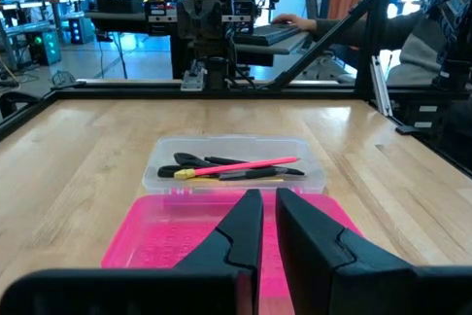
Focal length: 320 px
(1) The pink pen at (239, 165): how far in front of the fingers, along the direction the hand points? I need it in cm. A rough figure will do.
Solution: approximately 30 centimeters
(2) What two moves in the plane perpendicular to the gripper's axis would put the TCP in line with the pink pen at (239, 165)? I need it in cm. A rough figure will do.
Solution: left by 1 centimeter, down by 12 centimeters
